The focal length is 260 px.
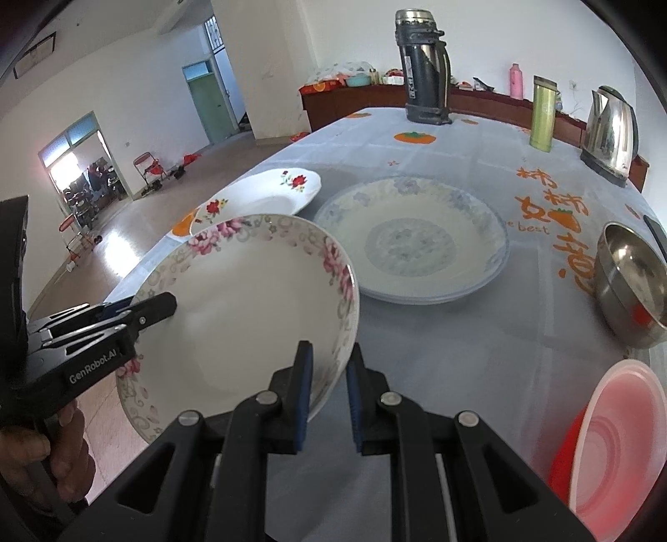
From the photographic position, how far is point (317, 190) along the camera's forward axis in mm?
274

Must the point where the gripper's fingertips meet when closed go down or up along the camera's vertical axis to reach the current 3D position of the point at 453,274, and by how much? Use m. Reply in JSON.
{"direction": "up", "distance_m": 0.045}

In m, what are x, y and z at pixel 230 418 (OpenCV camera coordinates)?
(-0.029, 0.040, 0.066)

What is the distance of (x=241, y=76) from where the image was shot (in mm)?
2749

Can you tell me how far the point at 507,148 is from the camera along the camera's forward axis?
14.66 inches

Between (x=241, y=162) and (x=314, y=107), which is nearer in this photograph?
(x=314, y=107)

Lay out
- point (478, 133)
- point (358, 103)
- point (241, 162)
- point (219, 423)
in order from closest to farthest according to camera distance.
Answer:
point (219, 423) → point (478, 133) → point (358, 103) → point (241, 162)

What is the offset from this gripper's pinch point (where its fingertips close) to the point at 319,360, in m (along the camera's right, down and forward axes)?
(-0.004, 0.003, 0.004)

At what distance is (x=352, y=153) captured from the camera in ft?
1.374

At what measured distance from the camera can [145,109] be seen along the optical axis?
124.32 inches

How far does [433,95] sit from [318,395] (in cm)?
67.6

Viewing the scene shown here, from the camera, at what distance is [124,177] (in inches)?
136.18

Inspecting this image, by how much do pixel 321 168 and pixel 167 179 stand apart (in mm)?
5141

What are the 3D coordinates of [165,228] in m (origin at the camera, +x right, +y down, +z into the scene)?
(-1.813, -0.642, 2.420)

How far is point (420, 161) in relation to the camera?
1.162 ft

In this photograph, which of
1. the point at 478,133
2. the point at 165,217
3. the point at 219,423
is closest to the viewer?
the point at 219,423

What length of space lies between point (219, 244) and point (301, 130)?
3558mm

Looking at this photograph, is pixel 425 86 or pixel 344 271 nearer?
pixel 344 271

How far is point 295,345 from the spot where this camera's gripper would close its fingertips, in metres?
0.025

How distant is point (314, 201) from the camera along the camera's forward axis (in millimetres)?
315

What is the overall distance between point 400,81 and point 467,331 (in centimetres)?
260.1

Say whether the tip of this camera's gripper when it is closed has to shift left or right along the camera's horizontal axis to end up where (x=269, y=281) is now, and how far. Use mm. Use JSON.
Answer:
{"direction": "left", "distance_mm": 40}

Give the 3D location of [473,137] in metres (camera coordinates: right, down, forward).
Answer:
(0.323, -0.323, 0.421)

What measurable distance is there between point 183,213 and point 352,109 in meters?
2.176

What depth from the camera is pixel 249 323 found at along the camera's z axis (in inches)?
6.42

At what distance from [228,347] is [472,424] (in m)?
0.145

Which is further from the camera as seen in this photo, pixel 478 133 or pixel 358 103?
pixel 358 103
